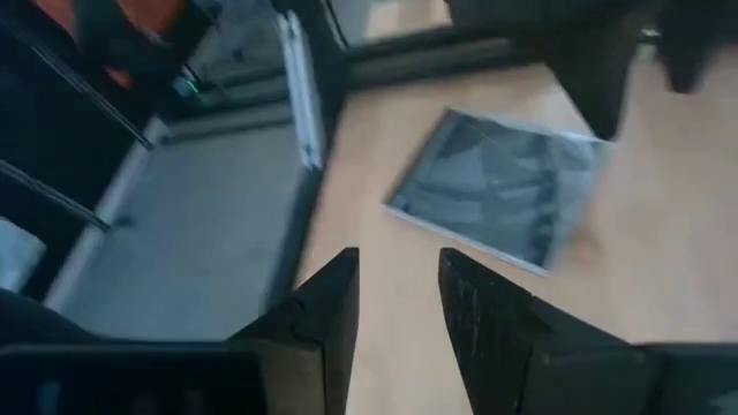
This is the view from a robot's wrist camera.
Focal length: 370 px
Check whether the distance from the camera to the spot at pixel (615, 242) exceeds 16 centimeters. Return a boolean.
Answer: true
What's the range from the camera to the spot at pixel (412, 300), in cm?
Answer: ~27.9 centimeters
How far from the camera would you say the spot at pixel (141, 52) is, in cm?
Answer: ~45.3 centimeters
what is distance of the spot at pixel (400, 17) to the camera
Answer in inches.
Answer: ~18.7 inches
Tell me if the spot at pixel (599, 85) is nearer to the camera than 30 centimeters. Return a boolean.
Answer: true
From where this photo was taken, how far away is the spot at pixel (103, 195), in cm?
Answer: ~174.4 centimeters
